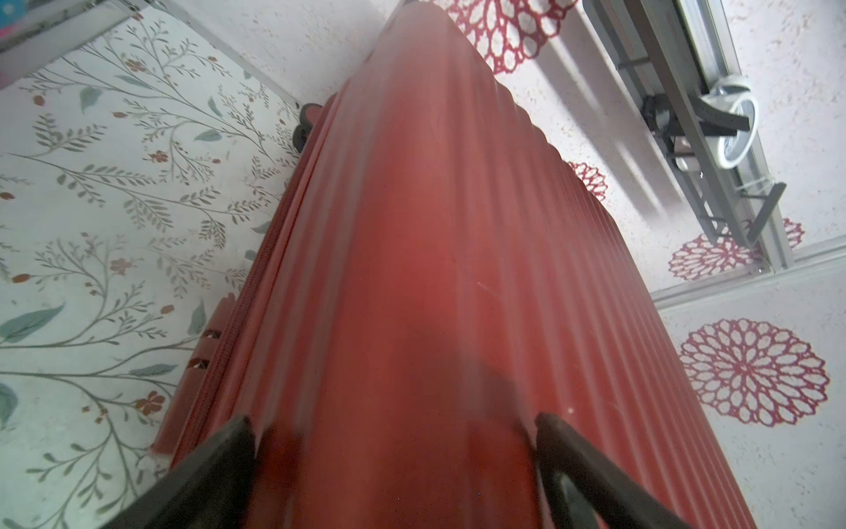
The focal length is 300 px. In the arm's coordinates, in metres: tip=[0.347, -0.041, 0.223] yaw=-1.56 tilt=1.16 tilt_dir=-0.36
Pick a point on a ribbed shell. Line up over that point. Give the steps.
Ribbed shell: pixel (435, 229)
Where the gripper would land: (231, 448)
Offset right in the image ≈ 0.004 m
Offset up in the image ≈ 0.068 m
Image right, in the arm's axes = (cos(yaw), sin(yaw)) = (cos(-1.56), sin(-1.56)) = (0.011, -1.000)
Image up, in the arm's axes = (-sin(yaw), cos(yaw)) = (1.000, 0.011)
Move = offset right × image right + offset up × image up = 0.004 × (0.011, -1.000) + 0.068 × (1.000, 0.011) = (0.068, -0.003) m
Target = tip + move = (0.347, -0.041) + (0.068, -0.003) = (0.415, -0.044) m
Distance to move = √(0.068² + (-0.003)²) = 0.068 m
Already lined up (within 0.02 m)? 0.068 ≥ 0.02, so no
